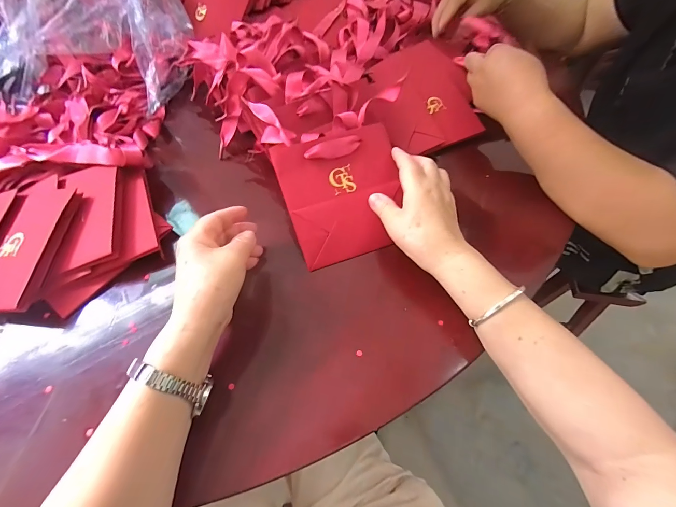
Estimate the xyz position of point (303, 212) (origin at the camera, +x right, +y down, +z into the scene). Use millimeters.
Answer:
(-39, -46, 333)

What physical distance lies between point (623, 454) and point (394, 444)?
2.875 feet

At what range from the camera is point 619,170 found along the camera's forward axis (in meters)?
0.320

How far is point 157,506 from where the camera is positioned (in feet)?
0.695

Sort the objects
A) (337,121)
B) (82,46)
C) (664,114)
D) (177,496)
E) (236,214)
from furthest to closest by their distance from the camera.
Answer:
(82,46), (664,114), (337,121), (236,214), (177,496)

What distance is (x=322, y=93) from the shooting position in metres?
0.364

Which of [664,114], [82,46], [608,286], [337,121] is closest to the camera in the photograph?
[337,121]

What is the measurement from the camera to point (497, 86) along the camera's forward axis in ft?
1.297

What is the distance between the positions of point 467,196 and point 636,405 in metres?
0.377

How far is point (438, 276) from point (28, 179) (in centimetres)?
50.2

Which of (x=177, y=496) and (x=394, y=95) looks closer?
(x=177, y=496)

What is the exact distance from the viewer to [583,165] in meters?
0.343

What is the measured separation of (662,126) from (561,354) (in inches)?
15.13

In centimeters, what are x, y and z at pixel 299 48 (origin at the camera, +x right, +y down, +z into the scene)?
(-5.2, -27.9, 40.6)

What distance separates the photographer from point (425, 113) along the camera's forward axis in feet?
1.474

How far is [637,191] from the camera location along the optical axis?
0.313 m

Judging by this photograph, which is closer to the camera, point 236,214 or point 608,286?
point 236,214

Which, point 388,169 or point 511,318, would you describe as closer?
point 511,318

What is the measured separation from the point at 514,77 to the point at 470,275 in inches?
11.27

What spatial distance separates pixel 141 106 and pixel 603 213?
25.83 inches

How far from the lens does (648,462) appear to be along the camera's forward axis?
7.61 inches

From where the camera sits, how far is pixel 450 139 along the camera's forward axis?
434mm

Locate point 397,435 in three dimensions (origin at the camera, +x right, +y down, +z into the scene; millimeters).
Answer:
(191, 579, 951)
